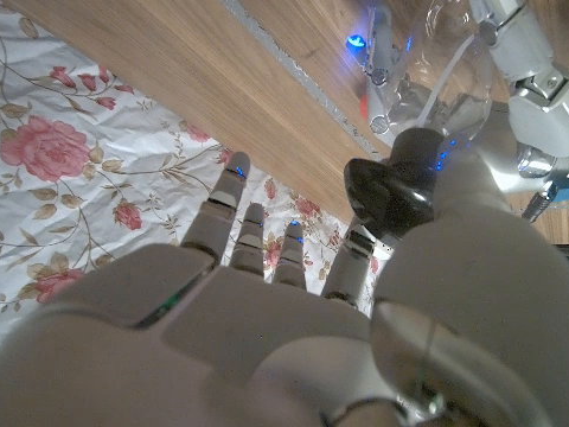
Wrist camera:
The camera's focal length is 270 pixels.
How far away from the viewer does point <282, 61> sit? Measure in cm. Just the number. Answer: 34.3
depth from camera for point <568, 48>
Measure in cm. Just the number. Answer: 22.0
Of the two, point <323, 234> and point <298, 134>, which one is farther back? Answer: point <323, 234>
How far is it from point <334, 189> over to point <75, 125>? Measure in cm. Just the number. Answer: 46.0
Out of point <334, 189> and point <139, 185>, which one is the farther away? Answer: point <334, 189>
Say the depth of point <75, 125>. Measure in cm. Just the number. Answer: 43.9
